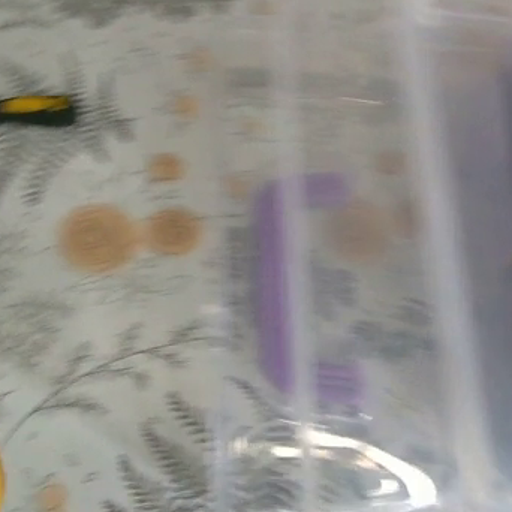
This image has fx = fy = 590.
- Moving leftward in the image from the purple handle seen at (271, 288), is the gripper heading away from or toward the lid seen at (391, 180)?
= away from
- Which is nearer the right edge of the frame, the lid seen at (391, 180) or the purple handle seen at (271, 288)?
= the lid
